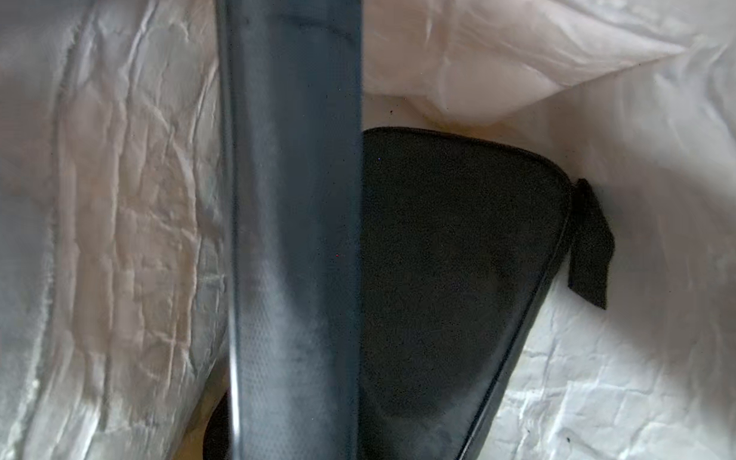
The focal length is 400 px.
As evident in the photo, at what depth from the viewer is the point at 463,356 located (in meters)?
0.228

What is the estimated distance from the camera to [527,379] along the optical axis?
0.230 metres

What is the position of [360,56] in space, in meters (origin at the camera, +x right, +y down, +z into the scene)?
(-0.002, -0.023, 0.057)

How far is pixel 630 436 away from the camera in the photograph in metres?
0.187

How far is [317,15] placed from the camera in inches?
2.03

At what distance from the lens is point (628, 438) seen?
187 millimetres

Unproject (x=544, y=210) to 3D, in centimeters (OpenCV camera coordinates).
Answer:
(8.7, -1.0, 22.7)

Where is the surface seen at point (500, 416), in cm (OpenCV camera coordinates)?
(6.7, 9.2, 23.1)

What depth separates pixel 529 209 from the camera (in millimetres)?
229

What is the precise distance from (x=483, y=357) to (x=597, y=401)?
49mm

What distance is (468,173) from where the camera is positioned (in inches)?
9.44

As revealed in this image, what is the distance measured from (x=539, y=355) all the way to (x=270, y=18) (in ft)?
0.730

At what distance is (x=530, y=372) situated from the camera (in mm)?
229

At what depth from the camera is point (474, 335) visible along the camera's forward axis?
228 mm
